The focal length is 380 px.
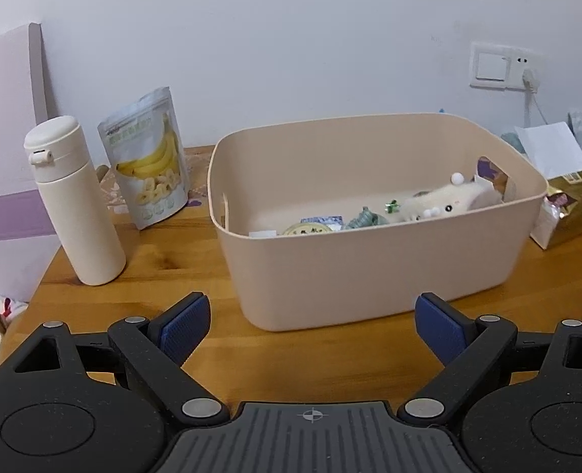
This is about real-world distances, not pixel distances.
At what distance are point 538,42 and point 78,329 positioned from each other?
0.886 metres

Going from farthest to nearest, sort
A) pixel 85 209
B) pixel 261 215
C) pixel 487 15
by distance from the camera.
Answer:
pixel 487 15 > pixel 261 215 > pixel 85 209

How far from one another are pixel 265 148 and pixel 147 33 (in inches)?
13.20

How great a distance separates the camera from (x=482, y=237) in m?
0.271

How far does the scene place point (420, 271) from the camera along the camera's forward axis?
28.2 centimetres

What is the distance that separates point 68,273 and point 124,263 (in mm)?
80

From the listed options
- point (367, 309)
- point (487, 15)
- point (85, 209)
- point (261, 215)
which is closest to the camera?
point (367, 309)

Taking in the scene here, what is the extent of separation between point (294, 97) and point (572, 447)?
642 mm

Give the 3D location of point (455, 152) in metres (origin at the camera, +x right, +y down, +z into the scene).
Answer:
(0.201, -0.102, 0.424)

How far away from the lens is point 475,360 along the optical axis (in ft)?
0.250

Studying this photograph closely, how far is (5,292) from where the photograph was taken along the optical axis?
2.143ft

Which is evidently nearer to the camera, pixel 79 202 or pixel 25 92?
pixel 79 202

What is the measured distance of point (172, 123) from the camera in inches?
18.51

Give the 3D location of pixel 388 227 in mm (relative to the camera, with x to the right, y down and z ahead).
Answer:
(65, -6, 245)

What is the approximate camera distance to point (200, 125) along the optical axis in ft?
2.090

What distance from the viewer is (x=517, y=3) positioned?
51.7 cm

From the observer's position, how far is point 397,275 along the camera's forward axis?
282mm

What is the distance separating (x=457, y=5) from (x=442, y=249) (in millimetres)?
517

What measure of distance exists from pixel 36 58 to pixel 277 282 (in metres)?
0.588

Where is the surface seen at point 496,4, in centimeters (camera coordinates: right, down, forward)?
(37.4, -42.1, 52.1)

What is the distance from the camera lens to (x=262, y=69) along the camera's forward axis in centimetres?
58.6

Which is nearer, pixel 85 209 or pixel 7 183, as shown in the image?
pixel 85 209

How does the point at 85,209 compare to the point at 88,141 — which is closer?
the point at 85,209
